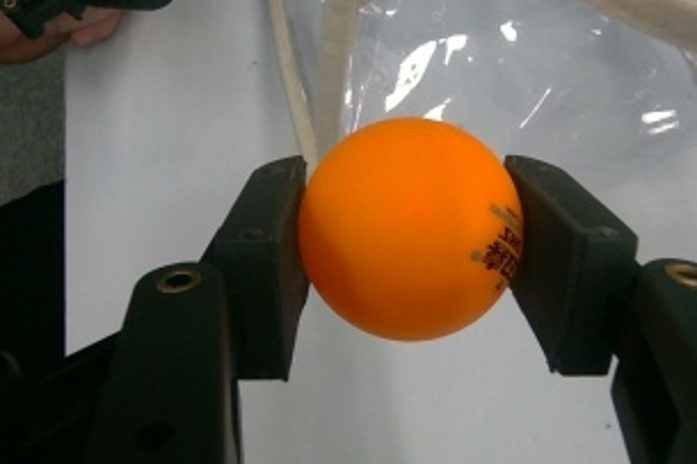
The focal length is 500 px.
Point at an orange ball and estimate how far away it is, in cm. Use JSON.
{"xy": [407, 209], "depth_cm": 8.6}
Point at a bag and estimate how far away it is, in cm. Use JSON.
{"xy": [529, 37], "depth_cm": 31.4}
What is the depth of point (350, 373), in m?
0.267
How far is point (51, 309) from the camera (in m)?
0.398
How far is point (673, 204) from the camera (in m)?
0.277
